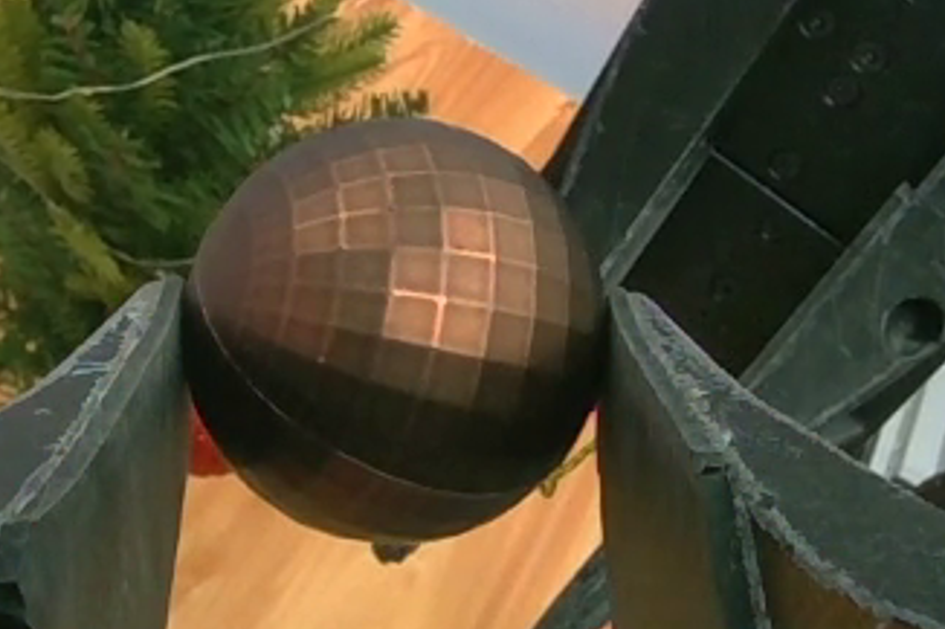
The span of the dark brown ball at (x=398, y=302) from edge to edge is 0.04 m.
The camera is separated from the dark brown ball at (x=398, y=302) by 0.12 m.
